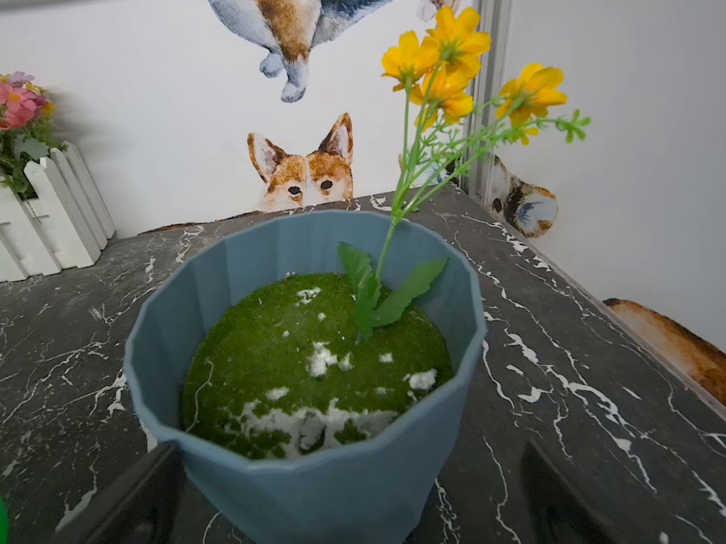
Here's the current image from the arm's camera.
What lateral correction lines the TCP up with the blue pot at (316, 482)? Left by 1.1cm
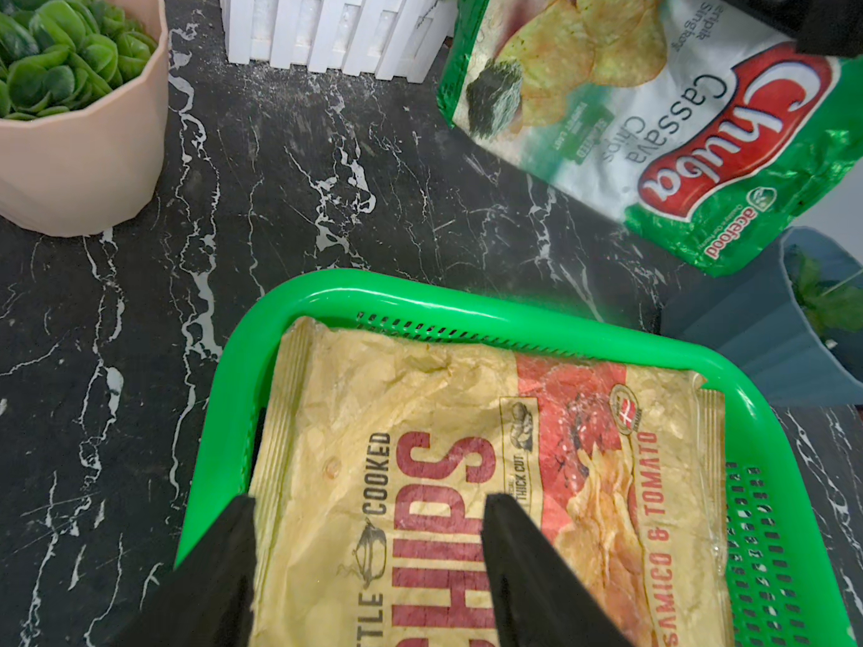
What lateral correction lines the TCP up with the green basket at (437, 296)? Right by 3.5cm
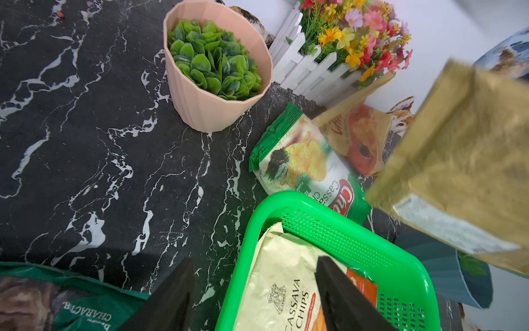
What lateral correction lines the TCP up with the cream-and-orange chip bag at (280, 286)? Right by 3.1cm
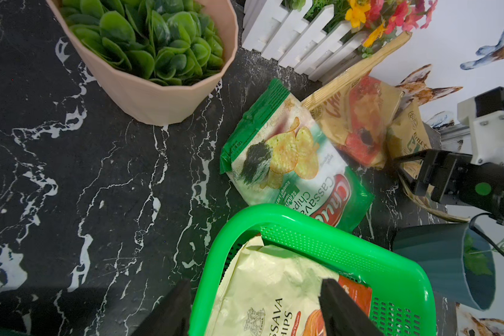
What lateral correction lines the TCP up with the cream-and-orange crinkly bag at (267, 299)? Right by 1.0cm
